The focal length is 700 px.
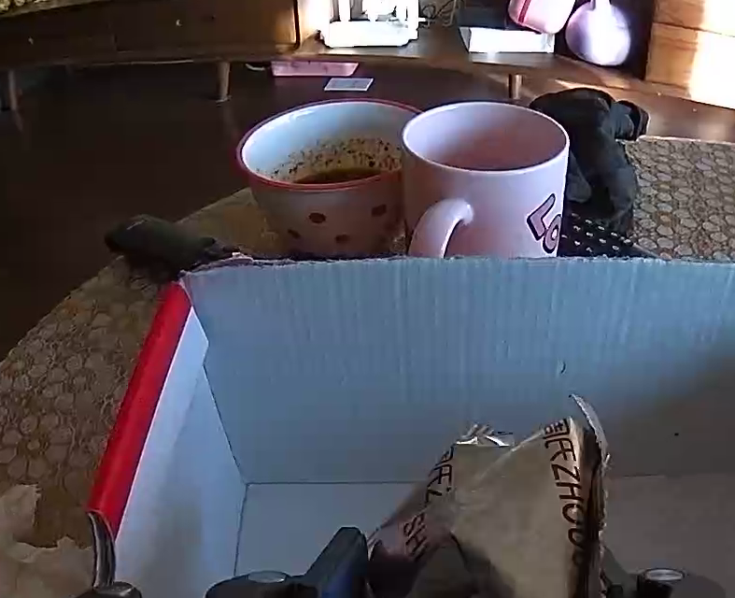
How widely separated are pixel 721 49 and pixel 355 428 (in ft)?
4.80

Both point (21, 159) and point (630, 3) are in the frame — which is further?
point (21, 159)

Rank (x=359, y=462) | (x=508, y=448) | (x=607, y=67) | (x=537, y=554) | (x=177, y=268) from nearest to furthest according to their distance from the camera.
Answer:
(x=537, y=554) → (x=508, y=448) → (x=359, y=462) → (x=177, y=268) → (x=607, y=67)

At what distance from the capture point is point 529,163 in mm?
343

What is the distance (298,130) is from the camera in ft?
1.44

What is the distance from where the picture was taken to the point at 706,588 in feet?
0.29

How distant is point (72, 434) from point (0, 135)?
2.07 metres

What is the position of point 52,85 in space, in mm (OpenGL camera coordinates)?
(-1114, 760, -2206)

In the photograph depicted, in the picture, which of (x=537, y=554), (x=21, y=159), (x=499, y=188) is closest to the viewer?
(x=537, y=554)

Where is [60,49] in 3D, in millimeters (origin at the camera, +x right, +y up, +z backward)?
(-943, 765, -1887)

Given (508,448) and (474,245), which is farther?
(474,245)

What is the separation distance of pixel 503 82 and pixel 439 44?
0.21 m

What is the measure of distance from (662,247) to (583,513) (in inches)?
12.87

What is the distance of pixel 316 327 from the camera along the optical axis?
0.23m

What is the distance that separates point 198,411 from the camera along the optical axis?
23.3cm

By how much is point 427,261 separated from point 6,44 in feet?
7.33

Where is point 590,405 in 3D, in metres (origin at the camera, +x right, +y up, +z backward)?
(0.082, -0.039, -0.248)

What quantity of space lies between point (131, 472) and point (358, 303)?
0.09 m

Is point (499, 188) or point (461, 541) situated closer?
point (461, 541)

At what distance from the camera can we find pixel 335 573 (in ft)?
0.38

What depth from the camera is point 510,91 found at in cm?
173.9

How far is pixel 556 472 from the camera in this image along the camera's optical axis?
0.13 m

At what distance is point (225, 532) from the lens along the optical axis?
0.822ft
